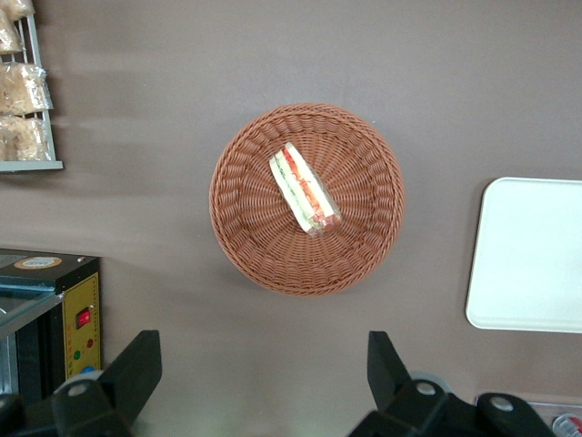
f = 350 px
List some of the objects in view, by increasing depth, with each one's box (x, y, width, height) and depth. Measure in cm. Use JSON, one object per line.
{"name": "wrapped sandwich", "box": [269, 142, 73, 94], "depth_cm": 46.4}
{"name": "black yellow machine", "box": [0, 249, 102, 152], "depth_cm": 49.3}
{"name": "packaged bread", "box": [0, 63, 52, 52], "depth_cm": 52.5}
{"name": "gray metal rack", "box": [0, 15, 64, 158], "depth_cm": 53.5}
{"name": "packaged bread", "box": [0, 116, 50, 44], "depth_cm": 54.5}
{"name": "brown wicker basket", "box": [210, 104, 195, 192], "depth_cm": 58.2}
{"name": "white tray", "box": [467, 178, 115, 155], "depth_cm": 60.5}

